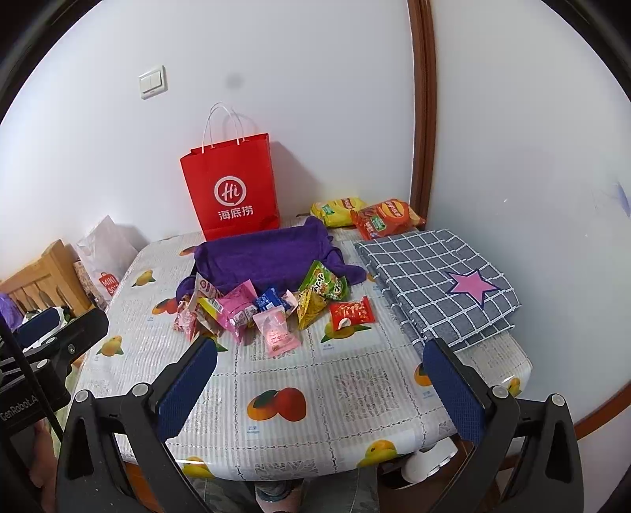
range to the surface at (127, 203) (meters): 0.613
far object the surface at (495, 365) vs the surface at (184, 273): surface at (184, 273)
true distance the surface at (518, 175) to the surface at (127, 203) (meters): 1.114
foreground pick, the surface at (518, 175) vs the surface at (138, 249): surface at (518, 175)
